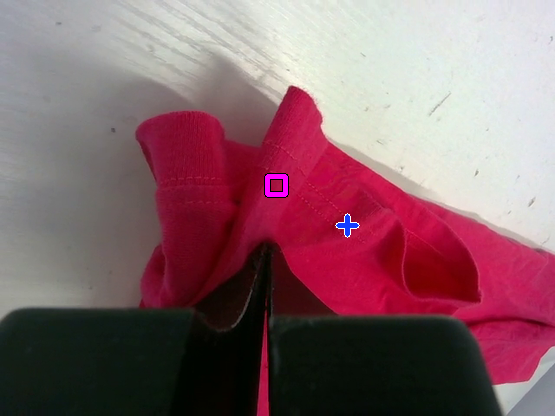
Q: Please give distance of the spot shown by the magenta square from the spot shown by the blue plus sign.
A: 5.1 cm
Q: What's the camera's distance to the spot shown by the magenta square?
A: 13.4 cm
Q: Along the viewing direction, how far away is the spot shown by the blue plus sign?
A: 16.7 cm
